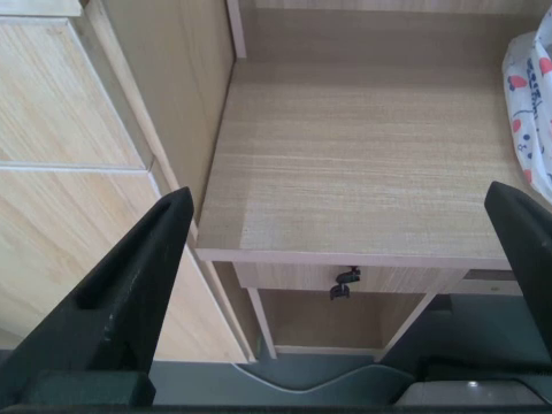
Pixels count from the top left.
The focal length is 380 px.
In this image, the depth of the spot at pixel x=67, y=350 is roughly 7.3 centimeters.
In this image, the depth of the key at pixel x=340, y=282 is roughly 43.0 centimeters.
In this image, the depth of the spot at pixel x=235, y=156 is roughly 46.1 centimeters.
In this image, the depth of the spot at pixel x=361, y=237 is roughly 39.3 centimeters.
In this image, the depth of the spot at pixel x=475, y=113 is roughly 49.5 centimeters.
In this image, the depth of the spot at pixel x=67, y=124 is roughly 27.0 centimeters.
